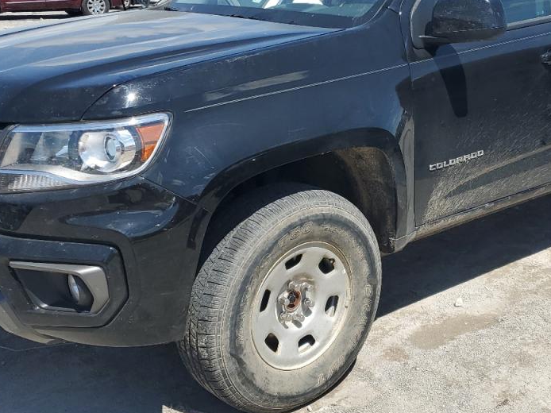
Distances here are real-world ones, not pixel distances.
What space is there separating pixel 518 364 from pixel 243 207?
1.46 metres

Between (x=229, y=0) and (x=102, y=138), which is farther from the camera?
(x=229, y=0)

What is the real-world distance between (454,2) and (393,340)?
1544 mm

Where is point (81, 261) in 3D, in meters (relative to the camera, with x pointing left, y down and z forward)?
(0.60, 0.17, 2.59)

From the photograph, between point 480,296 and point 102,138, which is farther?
point 480,296

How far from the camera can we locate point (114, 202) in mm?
2552

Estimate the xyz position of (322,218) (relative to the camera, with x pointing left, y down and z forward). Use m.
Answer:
(-0.17, 0.04, 2.92)

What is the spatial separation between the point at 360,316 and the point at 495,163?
38.7 inches

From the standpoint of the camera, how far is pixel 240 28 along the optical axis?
3271mm

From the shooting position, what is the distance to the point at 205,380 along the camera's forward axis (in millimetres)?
2885

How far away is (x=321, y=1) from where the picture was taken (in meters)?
3.46

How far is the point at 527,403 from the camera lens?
3129 mm

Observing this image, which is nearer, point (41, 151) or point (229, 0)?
point (41, 151)

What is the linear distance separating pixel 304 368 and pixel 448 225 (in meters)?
0.97

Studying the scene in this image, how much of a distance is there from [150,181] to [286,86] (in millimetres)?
609

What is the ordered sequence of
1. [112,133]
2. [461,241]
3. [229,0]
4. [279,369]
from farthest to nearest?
1. [461,241]
2. [229,0]
3. [279,369]
4. [112,133]

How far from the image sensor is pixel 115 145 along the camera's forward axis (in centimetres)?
256

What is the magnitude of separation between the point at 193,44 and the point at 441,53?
1027mm

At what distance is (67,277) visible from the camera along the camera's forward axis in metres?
2.69

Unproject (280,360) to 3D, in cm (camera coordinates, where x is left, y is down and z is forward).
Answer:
(-2, 57, 302)

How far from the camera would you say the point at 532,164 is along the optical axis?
3736 mm

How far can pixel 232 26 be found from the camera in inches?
131

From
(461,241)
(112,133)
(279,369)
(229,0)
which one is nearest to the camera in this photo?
(112,133)
